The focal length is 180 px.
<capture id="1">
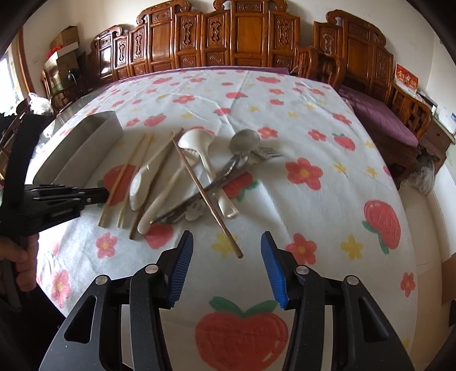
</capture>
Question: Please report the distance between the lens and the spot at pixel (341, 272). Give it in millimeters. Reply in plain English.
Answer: The depth of the spot at pixel (341, 272) is 138 millimeters.

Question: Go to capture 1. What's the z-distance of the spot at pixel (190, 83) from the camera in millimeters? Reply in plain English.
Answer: The spot at pixel (190, 83) sits 465 millimeters from the camera.

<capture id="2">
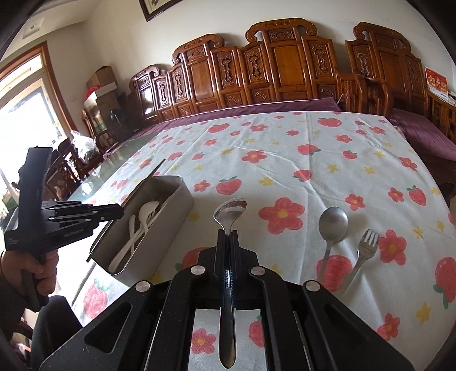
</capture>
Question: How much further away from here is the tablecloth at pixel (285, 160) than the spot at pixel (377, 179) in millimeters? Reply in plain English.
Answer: Along the optical axis, the tablecloth at pixel (285, 160) is offset behind the spot at pixel (377, 179) by 116 millimeters.

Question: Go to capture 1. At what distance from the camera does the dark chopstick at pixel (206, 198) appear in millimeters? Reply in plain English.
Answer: The distance between the lens and the dark chopstick at pixel (206, 198) is 185 millimeters.

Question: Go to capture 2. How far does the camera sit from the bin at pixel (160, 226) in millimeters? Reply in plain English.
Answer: From the lens, the bin at pixel (160, 226) is about 244 millimeters away.

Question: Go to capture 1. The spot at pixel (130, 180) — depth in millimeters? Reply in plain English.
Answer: The photo places the spot at pixel (130, 180) at a depth of 222 millimeters.

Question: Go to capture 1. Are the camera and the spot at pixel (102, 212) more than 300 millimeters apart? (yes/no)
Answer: no

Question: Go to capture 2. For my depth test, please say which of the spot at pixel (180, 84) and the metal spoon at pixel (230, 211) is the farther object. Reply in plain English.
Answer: In terms of distance to the camera, between the spot at pixel (180, 84) and the metal spoon at pixel (230, 211) the larger belongs to the spot at pixel (180, 84).

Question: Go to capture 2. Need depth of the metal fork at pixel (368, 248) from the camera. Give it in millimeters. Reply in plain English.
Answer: From the lens, the metal fork at pixel (368, 248) is about 156 millimeters away.

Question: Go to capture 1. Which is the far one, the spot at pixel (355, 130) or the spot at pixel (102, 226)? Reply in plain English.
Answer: When the spot at pixel (355, 130) and the spot at pixel (102, 226) are compared by camera distance, the farther is the spot at pixel (355, 130).

